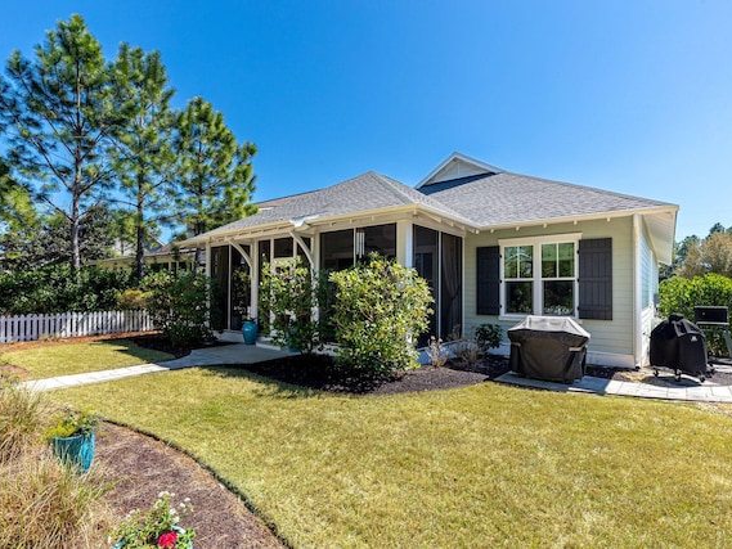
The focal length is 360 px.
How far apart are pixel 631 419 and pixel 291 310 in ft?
18.8

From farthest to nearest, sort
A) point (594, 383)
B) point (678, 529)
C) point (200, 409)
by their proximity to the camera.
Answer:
point (594, 383) → point (200, 409) → point (678, 529)

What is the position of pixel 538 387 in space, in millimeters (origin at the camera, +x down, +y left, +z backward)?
(1900, -2894, -5963)

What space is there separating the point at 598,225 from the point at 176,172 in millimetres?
14818

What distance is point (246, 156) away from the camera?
1697 centimetres

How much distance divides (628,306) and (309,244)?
723 cm

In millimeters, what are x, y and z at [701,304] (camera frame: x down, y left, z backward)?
(728, -8262, -8733)

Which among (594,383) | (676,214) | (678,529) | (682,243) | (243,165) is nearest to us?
(678,529)

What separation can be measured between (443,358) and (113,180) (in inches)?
543

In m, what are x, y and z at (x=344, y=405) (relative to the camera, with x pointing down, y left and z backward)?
(1.83, 0.30, -4.97)

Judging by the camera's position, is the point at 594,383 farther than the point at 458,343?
No

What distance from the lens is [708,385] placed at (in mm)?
6323

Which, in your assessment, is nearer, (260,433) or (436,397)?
(260,433)

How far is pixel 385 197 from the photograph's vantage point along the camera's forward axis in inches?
314

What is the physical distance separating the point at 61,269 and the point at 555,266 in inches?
606

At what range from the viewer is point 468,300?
921 cm

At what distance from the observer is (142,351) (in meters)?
8.97

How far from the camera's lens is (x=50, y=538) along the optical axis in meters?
1.87

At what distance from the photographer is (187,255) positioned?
18.2m

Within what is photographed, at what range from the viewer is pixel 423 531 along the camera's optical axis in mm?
2441

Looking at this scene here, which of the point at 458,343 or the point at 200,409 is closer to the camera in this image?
the point at 200,409

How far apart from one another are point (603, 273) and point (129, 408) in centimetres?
894

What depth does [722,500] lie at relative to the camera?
9.36 ft
